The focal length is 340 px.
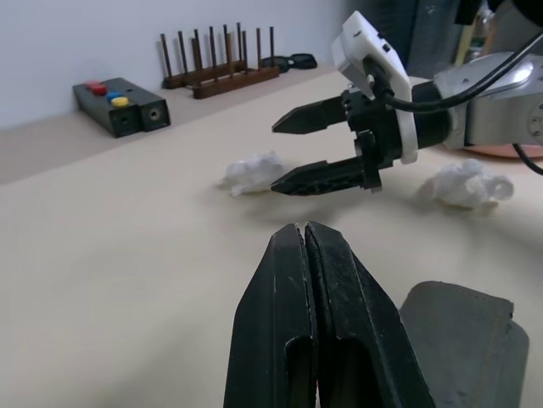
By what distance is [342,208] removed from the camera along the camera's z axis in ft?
0.99

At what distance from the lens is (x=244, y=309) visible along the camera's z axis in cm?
6.6

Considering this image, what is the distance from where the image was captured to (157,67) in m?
0.64

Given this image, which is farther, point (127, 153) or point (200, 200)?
point (127, 153)

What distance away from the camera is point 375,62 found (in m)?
0.21

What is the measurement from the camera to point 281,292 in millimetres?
66

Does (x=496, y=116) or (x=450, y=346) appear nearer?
(x=450, y=346)

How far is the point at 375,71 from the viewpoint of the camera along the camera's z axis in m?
0.21

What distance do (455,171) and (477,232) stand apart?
0.219 ft

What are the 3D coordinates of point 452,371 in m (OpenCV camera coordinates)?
(0.081, 0.074, 0.149)

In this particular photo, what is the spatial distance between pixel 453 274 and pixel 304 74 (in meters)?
0.60

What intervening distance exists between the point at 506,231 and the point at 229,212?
234mm

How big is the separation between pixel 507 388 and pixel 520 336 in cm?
3.4

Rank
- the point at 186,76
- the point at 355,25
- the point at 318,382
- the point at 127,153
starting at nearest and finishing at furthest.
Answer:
the point at 318,382 → the point at 355,25 → the point at 127,153 → the point at 186,76

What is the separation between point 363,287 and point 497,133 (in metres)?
0.24

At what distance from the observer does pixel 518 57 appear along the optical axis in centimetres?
21.5

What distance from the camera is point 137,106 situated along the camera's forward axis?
468 millimetres

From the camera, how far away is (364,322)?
6.1 centimetres

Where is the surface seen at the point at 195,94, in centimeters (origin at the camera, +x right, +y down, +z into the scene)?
(-13.8, -20.1, 60.2)

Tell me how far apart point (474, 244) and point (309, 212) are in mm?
134

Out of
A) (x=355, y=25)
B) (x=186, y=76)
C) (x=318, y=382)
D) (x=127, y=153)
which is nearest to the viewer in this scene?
(x=318, y=382)

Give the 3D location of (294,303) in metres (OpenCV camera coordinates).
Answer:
(0.004, 0.018, 0.064)

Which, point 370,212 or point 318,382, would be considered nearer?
point 318,382
